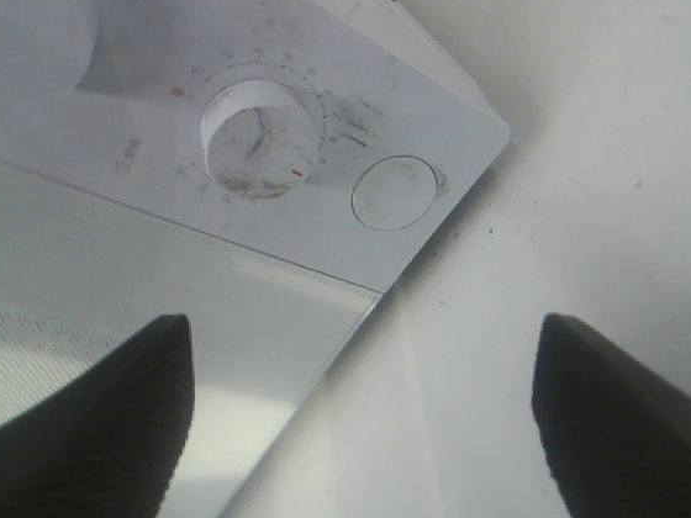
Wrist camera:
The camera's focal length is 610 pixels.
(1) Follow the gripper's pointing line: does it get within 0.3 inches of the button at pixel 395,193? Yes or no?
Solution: No.
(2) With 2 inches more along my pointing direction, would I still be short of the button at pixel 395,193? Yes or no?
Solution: Yes.
